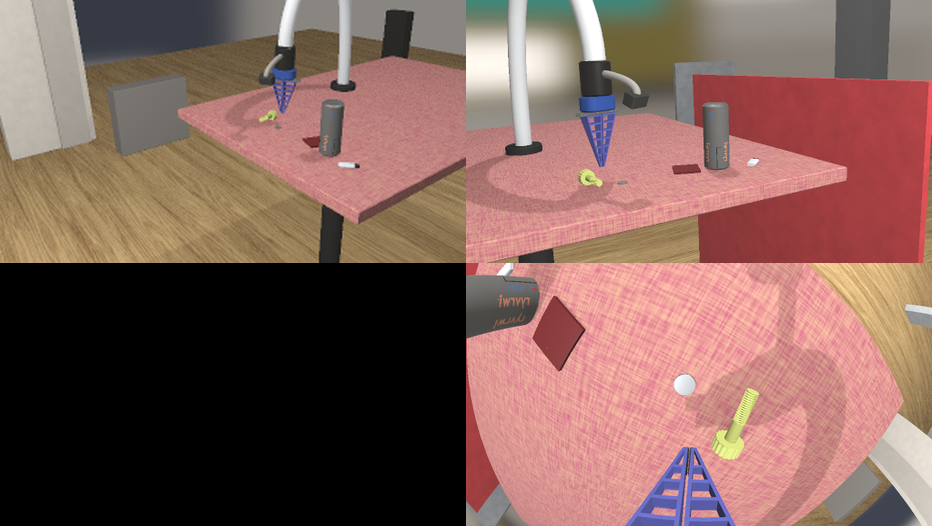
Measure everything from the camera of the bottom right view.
How far off is the tile at <558, 333> from whoever took this picture?
A. 351mm
B. 213mm
C. 130mm
C.
How far off is point <840, 345> from whoever took this picture?
A. 19mm
B. 138mm
C. 72mm
D. 37mm
B.
How far off is the bolt at <729, 440> from whoever took this picture?
A. 155mm
B. 307mm
A.
How far off is the coin at <685, 384> from whoever took this picture?
A. 321mm
B. 222mm
C. 153mm
D. 106mm
C.
How far off is point <760, 324> from whoever took this picture?
A. 135mm
B. 64mm
A.
How far off is point <734, 494> from whoever took this picture?
A. 102mm
B. 215mm
C. 457mm
B.
So which is further, point <710, 282> or point <829, 466>?
A. point <710, 282>
B. point <829, 466>
B.
